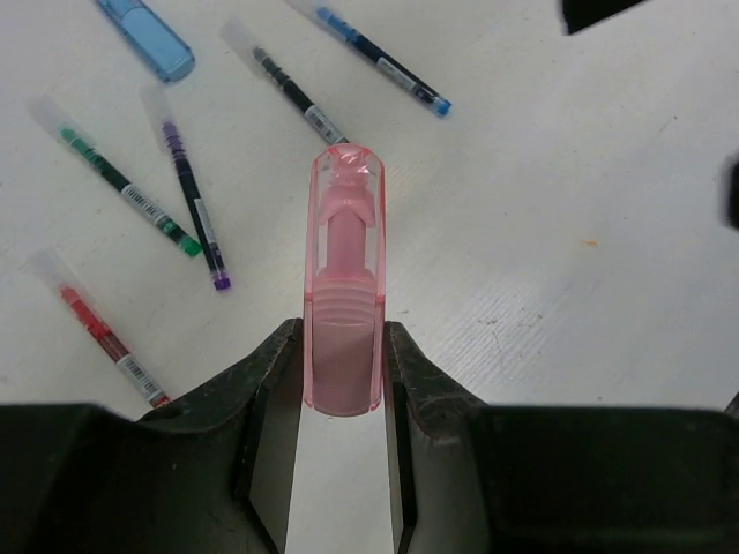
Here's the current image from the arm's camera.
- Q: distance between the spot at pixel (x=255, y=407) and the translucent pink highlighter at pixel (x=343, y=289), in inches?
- 2.2 inches.
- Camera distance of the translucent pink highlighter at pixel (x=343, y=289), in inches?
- 5.2 inches.
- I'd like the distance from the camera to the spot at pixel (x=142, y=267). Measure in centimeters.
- 27.9 centimeters.
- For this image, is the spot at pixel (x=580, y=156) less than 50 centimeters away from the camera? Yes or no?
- Yes.
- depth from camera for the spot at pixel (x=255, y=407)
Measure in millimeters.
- 82 millimeters.
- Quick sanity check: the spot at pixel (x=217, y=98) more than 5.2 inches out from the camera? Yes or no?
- Yes.
